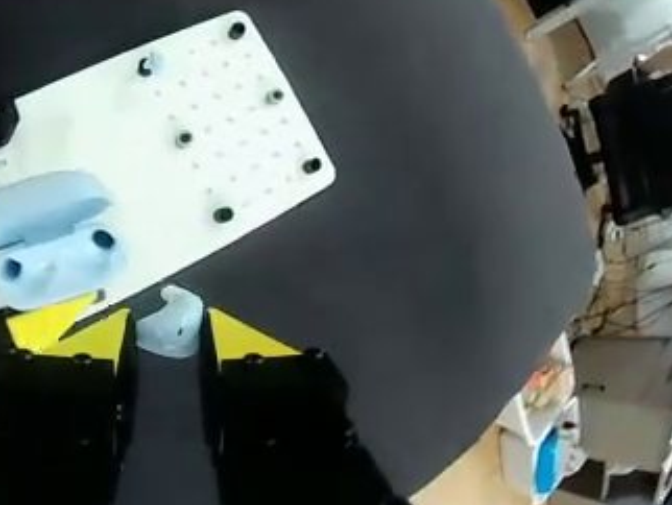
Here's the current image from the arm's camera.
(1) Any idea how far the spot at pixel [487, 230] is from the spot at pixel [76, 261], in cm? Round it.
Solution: 41
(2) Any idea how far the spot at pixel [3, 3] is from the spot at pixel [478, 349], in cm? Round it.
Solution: 54
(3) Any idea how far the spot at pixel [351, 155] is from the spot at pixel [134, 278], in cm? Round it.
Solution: 20
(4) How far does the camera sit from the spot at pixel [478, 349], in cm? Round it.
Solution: 45
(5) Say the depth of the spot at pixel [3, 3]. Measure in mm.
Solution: 219
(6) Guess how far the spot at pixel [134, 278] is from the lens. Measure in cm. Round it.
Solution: 27
